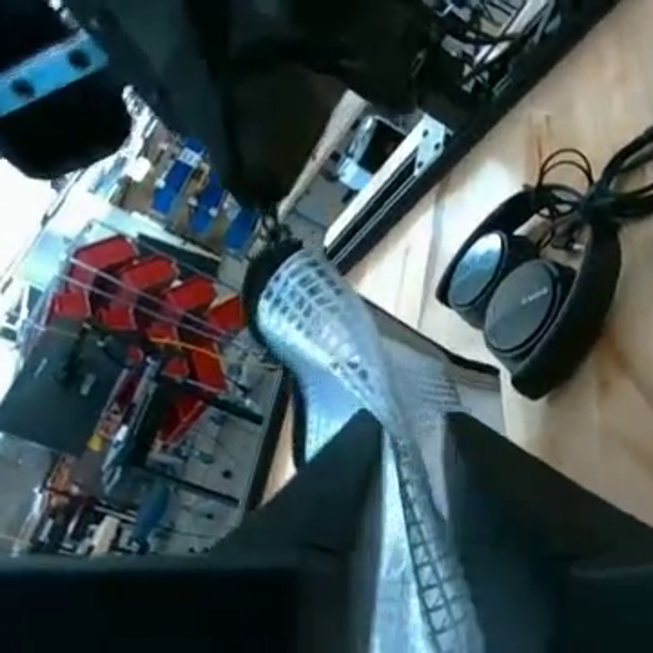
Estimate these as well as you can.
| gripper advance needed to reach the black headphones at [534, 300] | 0.23 meters |
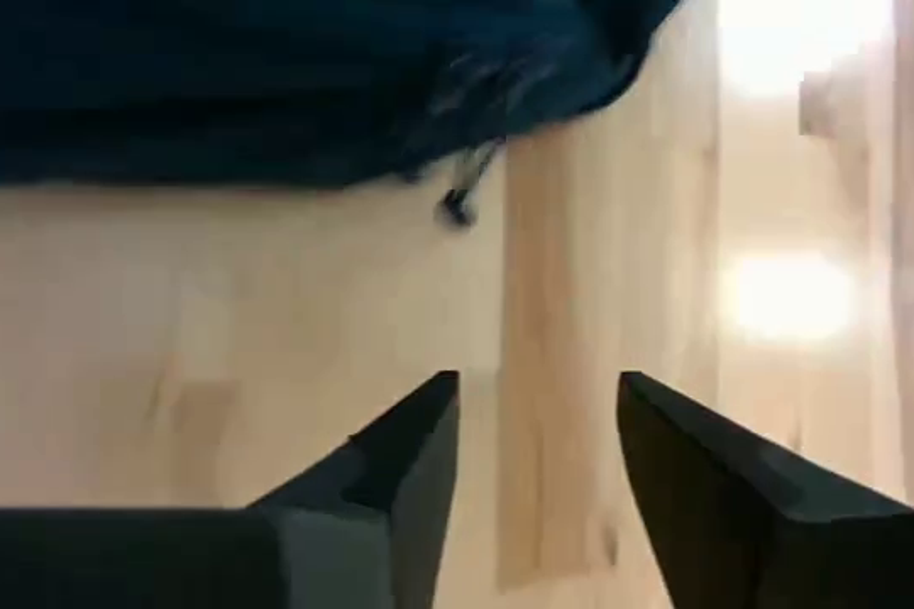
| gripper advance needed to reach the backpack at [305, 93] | 0.07 meters |
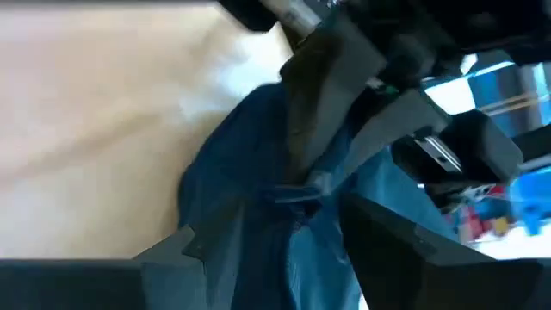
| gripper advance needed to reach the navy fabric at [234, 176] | 0.05 meters |
